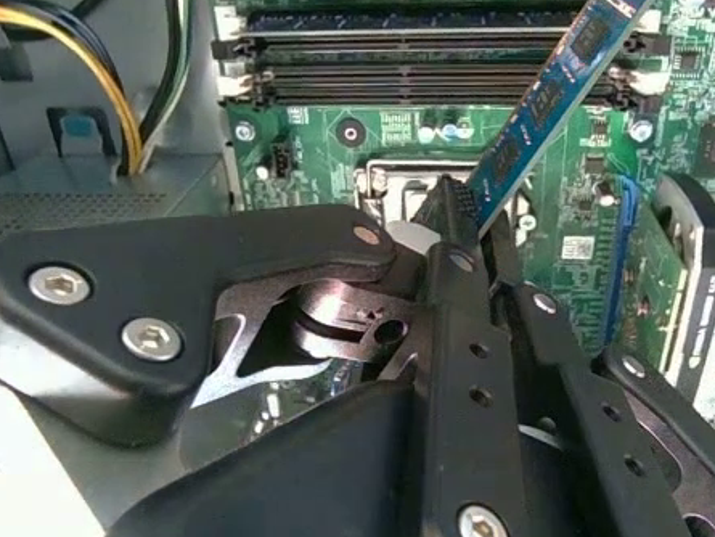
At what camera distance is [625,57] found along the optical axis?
0.707ft

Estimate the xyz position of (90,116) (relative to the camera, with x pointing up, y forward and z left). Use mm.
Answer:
(65, 283, 114)

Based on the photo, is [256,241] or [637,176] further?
[637,176]

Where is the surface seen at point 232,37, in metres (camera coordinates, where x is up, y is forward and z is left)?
(0.082, 0.229, 0.044)

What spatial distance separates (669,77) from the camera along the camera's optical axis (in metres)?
0.23

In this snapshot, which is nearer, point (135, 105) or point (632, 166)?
point (632, 166)

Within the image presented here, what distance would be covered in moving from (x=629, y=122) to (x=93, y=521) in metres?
0.23

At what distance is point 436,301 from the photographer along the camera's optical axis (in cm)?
10.7

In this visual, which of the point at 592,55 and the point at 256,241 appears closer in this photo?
the point at 256,241

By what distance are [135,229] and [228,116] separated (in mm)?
181

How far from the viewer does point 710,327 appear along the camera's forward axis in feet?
0.65

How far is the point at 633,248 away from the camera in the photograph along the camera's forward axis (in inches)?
9.39

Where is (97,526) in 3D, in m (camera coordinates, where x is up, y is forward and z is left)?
(-0.026, 0.068, 0.027)

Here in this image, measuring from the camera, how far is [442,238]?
13.9 cm

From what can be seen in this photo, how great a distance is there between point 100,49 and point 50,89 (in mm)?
72

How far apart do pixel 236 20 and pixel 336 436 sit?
18.5 centimetres

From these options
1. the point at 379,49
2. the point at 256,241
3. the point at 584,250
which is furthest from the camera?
the point at 584,250

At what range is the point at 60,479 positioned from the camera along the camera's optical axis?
71 millimetres

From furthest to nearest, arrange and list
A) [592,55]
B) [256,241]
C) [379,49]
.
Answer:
[379,49] → [592,55] → [256,241]

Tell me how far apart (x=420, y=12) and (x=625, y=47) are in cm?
7.2

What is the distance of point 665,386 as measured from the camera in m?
0.12

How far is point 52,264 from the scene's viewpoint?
8.0 cm
